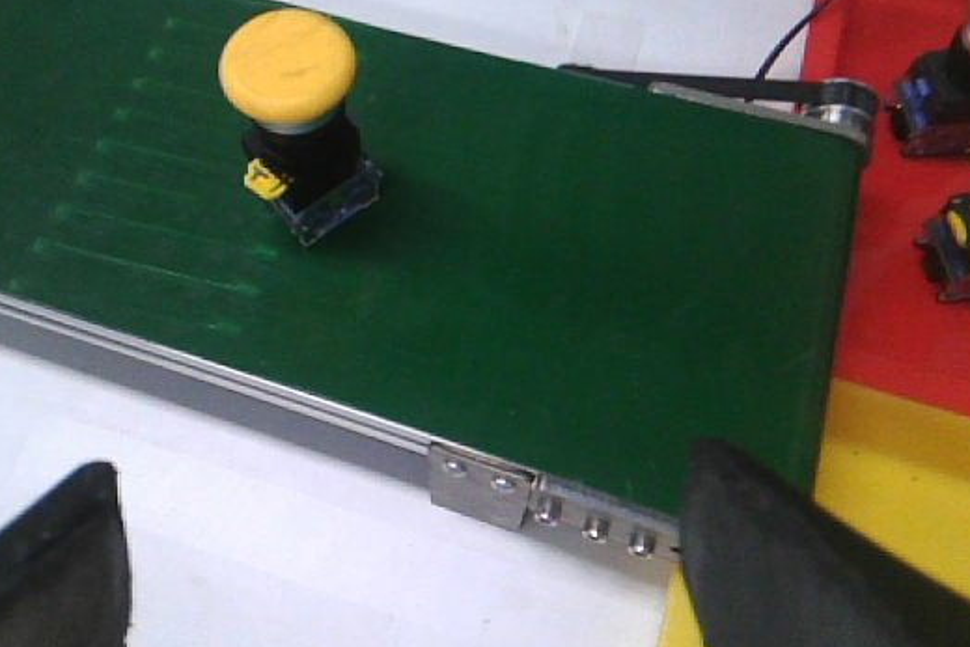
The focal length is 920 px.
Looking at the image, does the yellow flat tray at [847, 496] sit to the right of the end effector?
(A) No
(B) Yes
(B)
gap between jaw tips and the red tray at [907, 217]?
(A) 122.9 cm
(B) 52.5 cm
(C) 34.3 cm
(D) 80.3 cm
(C)
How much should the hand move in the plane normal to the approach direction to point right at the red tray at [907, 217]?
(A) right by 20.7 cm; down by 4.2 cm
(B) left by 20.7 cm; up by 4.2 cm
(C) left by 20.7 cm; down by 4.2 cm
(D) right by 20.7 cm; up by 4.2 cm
(A)
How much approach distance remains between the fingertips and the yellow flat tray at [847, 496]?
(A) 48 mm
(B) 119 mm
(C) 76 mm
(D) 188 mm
(D)
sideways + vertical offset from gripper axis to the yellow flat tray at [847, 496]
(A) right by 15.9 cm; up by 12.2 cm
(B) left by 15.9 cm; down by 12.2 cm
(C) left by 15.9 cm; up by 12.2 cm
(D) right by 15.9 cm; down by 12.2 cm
(D)
